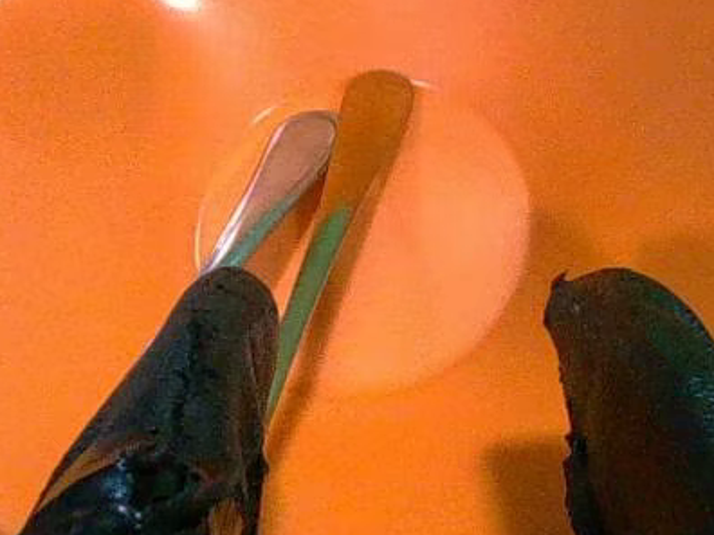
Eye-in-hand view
How far away from the viewer does pixel x=457, y=263 sit? Use a full sentence.

Seen from the camera, pixel x=457, y=263 lies at a depth of 17.0 cm.

Depth to pixel x=18, y=159, please. Use a full sentence.

Along the camera's viewing axis, pixel x=18, y=159 is 17.1 cm out.

How far off is pixel x=503, y=235 from whoever took this picture? Use a full sentence.

Seen from the camera, pixel x=503, y=235 lies at a depth of 17.0 cm.

How far apart, point to point, are pixel x=181, y=426 and pixel x=451, y=128? Use a full sentence.

The distance from pixel x=181, y=426 to pixel x=451, y=128 is 13.0 cm.

I want to know how far pixel x=316, y=267 is from the camera. Use a full sentence.

The distance from the camera to pixel x=316, y=267 is 17.0 cm.

